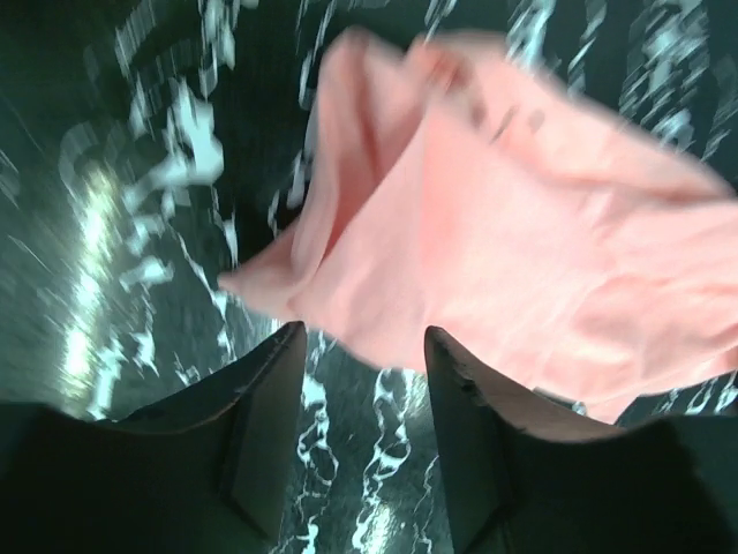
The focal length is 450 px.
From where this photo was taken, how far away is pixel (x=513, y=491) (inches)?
2.4 in
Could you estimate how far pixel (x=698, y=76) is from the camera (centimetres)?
29.7 cm
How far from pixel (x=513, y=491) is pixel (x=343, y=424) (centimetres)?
21.7 cm
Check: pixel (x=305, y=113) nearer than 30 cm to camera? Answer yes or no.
yes
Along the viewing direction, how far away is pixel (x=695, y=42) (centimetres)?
28.9 cm
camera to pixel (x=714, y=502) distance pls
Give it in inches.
1.2 in
